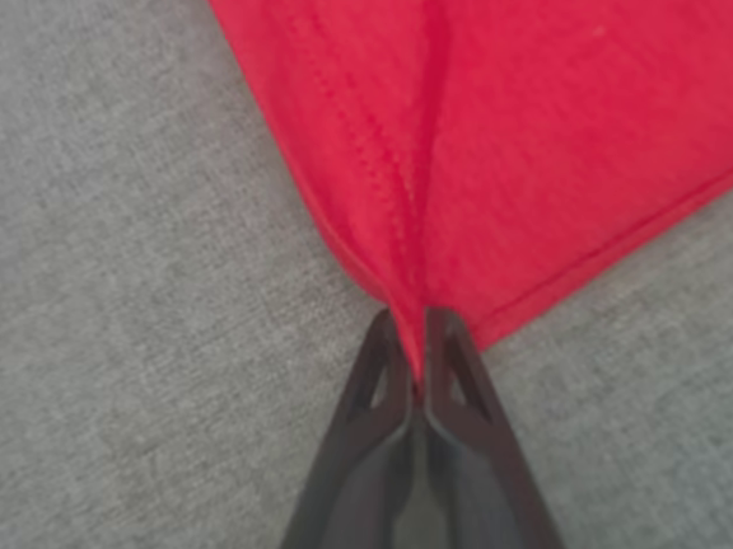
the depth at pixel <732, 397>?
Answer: Around 9.1 cm
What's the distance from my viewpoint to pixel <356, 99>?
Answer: Around 10.9 cm
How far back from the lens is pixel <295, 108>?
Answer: Around 11.0 cm
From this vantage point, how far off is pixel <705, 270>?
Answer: Around 9.4 cm
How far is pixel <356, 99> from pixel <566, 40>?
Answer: Around 3.7 cm
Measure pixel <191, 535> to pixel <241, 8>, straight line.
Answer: Around 9.2 cm
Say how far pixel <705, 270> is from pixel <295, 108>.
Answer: Around 7.3 cm
